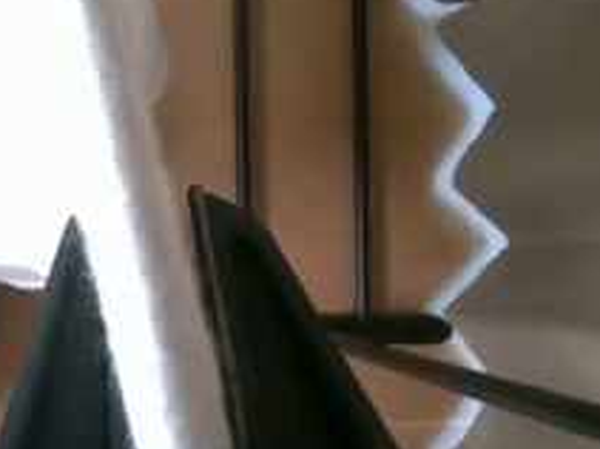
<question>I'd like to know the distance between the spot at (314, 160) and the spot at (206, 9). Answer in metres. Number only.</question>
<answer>0.249</answer>
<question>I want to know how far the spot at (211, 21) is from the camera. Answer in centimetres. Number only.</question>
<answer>123.9</answer>
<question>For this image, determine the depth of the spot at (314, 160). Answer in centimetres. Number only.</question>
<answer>127.7</answer>
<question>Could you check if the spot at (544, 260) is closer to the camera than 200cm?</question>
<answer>yep</answer>
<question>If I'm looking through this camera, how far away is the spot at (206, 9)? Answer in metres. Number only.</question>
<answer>1.237</answer>
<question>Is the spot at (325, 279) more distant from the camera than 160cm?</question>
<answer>nope</answer>
